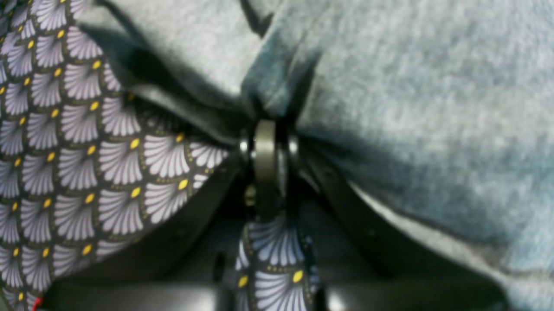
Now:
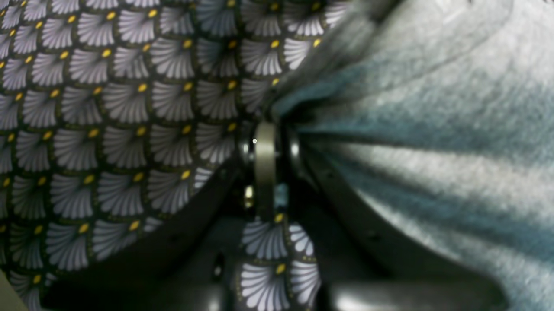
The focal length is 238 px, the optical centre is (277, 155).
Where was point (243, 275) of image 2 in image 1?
[102, 202]
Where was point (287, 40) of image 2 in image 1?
out of view
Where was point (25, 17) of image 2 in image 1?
out of view
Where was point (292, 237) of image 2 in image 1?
[150, 160]
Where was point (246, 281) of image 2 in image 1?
[104, 208]
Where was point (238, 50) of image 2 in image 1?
out of view
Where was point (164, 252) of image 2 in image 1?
on the gripper
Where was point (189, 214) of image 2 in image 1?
on the gripper
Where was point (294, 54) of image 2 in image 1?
out of view
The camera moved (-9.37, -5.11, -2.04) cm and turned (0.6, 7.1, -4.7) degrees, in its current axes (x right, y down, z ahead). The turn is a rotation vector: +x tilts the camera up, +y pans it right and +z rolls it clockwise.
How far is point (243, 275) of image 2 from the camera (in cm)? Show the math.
In image 1: (102, 202)
Lens distortion: small
With the camera's turn undone = (102, 202) rotated by (-0.6, -7.1, 4.7) degrees = (47, 192)
Disparity in x = 47 − 243 = -196 px
Pixels from centre = 47 − 277 = -230 px
Depth = (focal length × move right − pixels from centre × move ahead) / disparity = (238 × (-9.37) − (-230) × (-2.04)) / (-196) = (-2230.06 − 469.2) / (-196) = -2699.26 / (-196) = 13.8 cm
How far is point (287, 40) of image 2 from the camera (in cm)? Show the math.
In image 1: out of view, so can't triangulate
Estimated depth ≈ 15.6 cm
